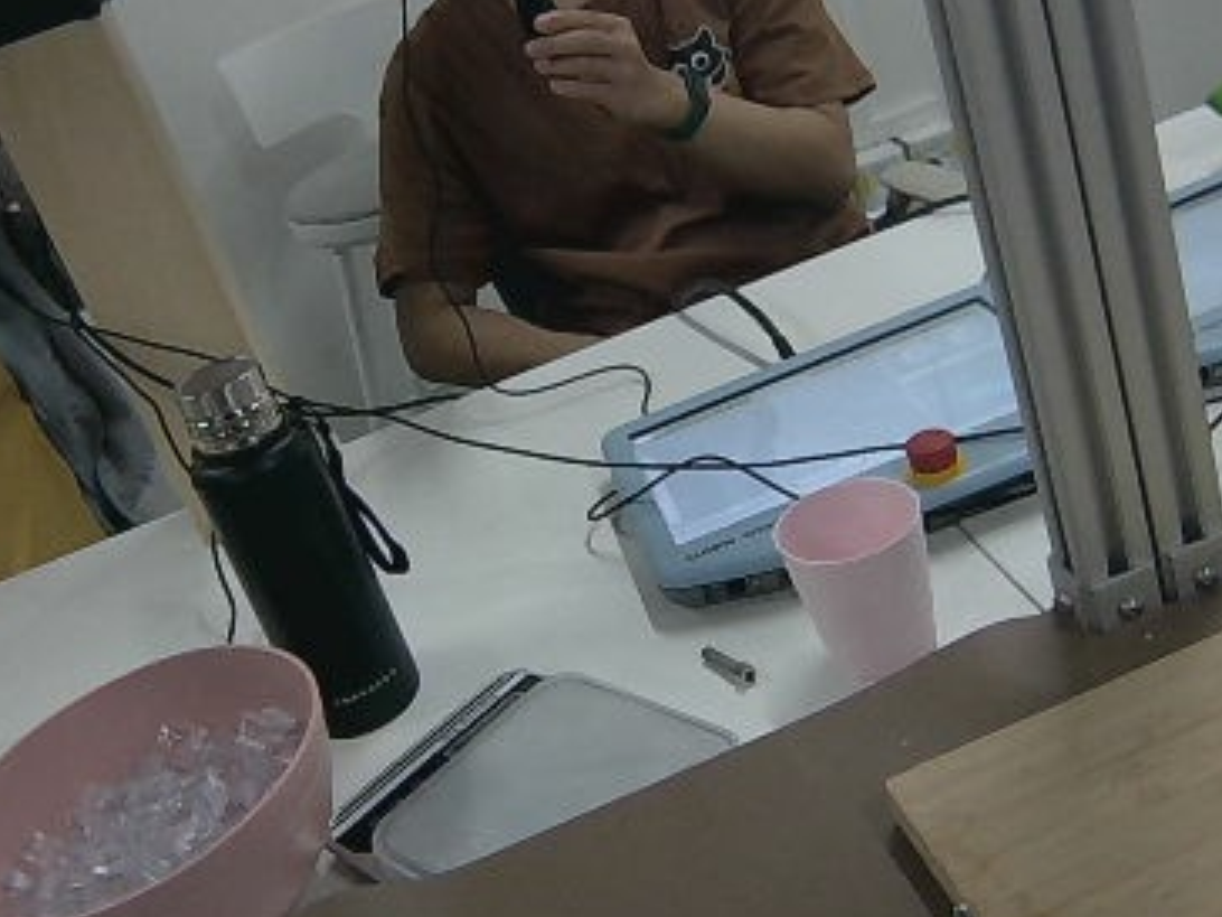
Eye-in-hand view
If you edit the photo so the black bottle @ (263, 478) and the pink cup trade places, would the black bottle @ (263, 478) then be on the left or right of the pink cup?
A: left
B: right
B
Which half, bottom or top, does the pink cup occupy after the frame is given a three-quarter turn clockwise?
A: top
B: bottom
A
